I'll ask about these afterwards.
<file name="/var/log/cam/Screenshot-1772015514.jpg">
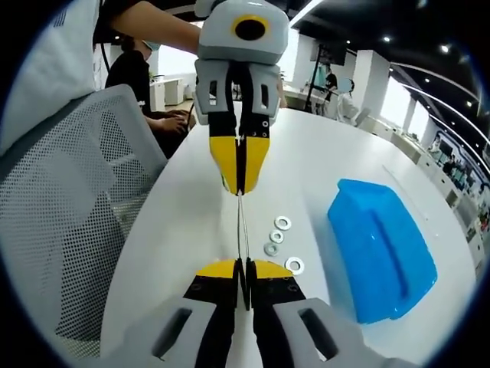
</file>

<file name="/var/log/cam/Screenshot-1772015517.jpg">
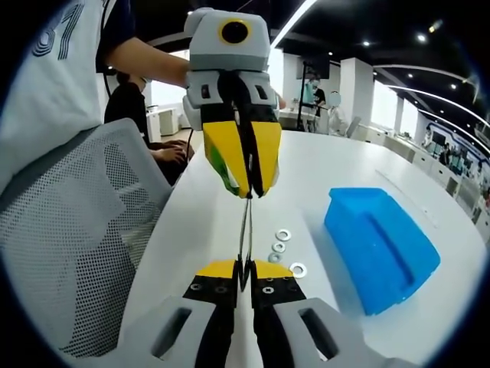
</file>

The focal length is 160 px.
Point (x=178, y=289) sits 126 mm from the camera.
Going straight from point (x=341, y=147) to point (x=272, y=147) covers 675 mm.
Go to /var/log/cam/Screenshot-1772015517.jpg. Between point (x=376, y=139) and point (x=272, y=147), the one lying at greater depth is point (x=376, y=139).
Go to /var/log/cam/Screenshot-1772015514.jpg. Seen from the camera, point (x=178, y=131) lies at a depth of 726 mm.
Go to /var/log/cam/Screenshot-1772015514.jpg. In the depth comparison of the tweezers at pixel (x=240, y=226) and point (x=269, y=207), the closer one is the tweezers at pixel (x=240, y=226).
